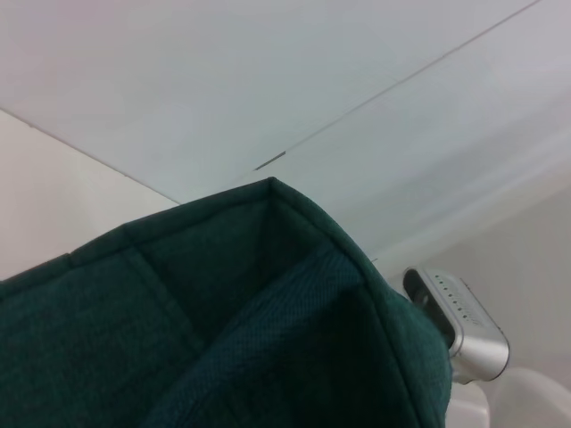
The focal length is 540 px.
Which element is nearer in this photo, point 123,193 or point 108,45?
point 108,45

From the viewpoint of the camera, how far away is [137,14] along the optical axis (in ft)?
1.277

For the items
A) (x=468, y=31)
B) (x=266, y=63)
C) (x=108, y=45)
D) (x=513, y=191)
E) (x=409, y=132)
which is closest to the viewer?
(x=108, y=45)

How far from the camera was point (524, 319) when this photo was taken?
5.012ft

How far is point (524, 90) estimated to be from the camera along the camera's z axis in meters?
0.766

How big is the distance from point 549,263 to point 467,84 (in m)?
1.026

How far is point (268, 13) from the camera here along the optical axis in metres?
0.437

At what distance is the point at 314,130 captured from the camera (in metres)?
0.634

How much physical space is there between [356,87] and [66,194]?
31.5 centimetres

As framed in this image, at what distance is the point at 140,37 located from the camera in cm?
40.8

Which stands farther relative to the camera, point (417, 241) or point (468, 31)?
point (417, 241)

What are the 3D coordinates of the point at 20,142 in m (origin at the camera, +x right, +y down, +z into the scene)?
(-0.201, -0.058, 0.426)

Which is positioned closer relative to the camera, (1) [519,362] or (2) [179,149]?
(2) [179,149]

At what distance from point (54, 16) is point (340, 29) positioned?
24.1cm

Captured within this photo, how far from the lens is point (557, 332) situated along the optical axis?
1.505 meters

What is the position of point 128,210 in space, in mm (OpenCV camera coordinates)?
(-151, -6, 542)

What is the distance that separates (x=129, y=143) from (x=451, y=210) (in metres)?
0.846

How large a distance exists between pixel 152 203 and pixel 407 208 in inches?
23.00

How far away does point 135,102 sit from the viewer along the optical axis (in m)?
0.471

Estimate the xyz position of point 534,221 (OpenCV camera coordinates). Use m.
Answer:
(0.713, 0.014, 1.534)

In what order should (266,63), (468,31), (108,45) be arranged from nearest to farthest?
1. (108,45)
2. (266,63)
3. (468,31)

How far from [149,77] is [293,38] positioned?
12.9 cm

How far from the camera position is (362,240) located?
1.120 metres
